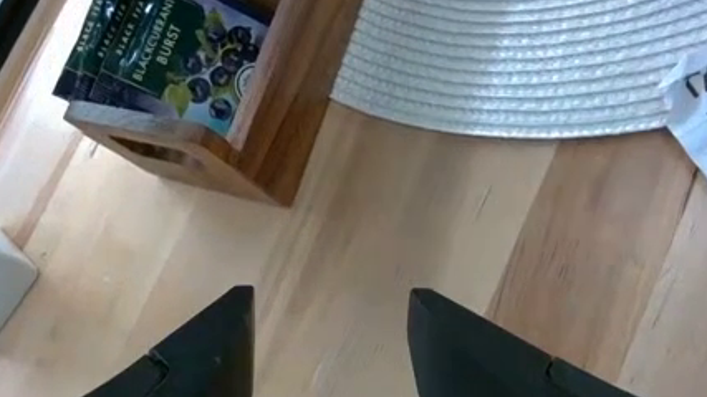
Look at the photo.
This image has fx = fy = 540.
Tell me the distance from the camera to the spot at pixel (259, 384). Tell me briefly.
20.7 cm, roughly.
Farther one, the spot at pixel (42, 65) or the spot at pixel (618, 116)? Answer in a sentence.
The spot at pixel (42, 65) is farther.
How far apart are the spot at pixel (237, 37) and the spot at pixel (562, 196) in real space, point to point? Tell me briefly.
Somewhere around 13.9 cm.
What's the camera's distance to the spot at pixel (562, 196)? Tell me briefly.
Around 20.0 cm.
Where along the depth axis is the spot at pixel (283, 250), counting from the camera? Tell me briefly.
Depth: 22.3 cm.
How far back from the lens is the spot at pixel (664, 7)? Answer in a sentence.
It's 20.9 cm away.
